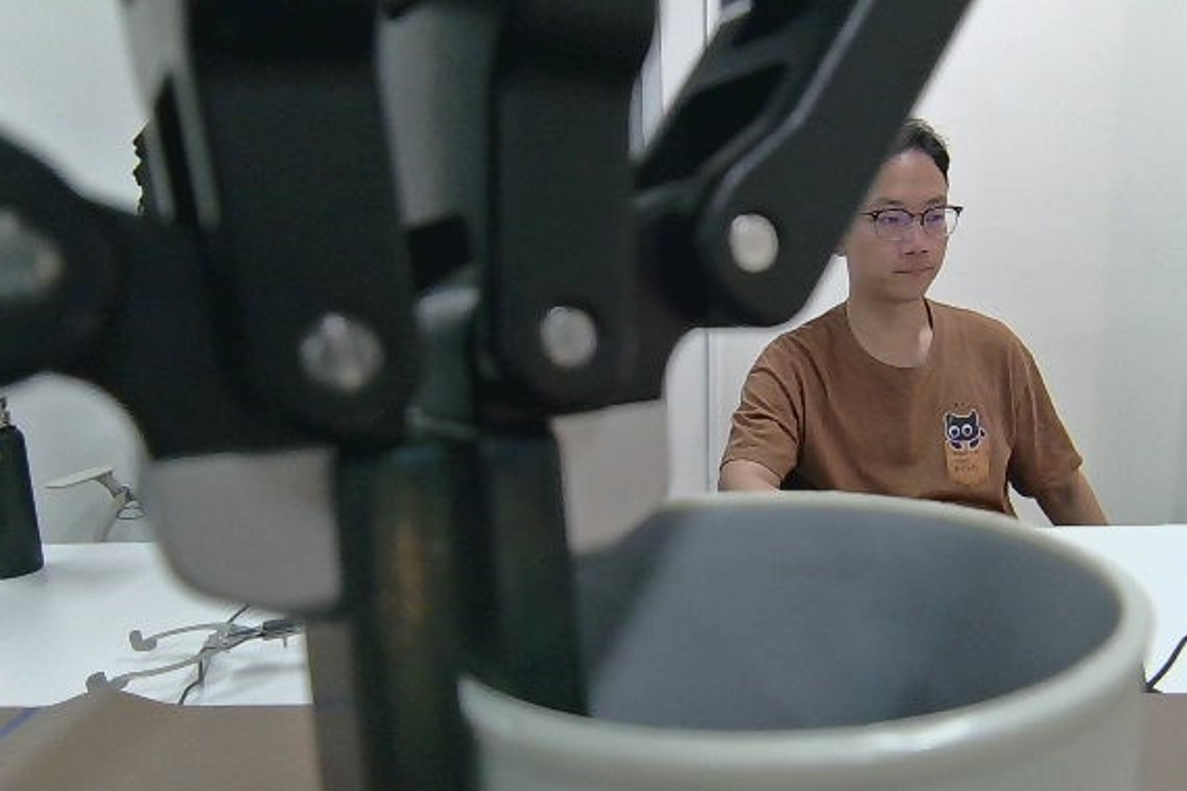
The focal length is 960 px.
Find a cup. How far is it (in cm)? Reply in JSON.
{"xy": [860, 737], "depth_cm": 8.1}
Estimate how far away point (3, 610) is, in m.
1.09
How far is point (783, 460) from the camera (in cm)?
143.8
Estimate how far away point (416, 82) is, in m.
0.11
